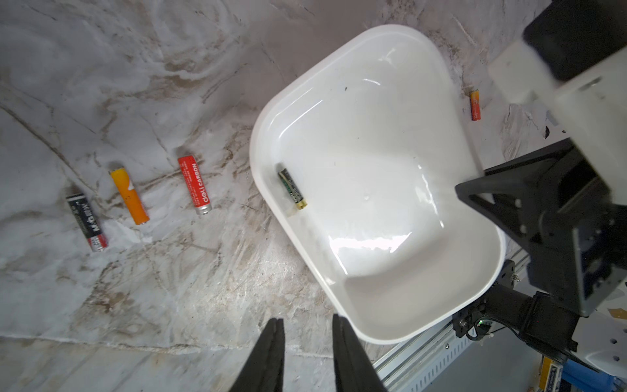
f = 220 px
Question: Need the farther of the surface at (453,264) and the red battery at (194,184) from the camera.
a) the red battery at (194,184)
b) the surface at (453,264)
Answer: b

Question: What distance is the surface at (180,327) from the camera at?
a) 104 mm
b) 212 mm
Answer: b

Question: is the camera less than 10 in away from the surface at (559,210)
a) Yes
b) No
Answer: a

